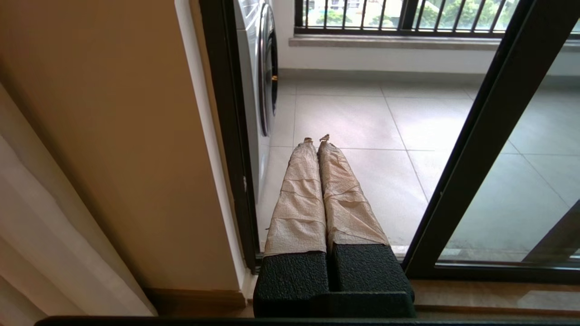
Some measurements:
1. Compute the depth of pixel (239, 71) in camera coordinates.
It's 42.9 cm away.
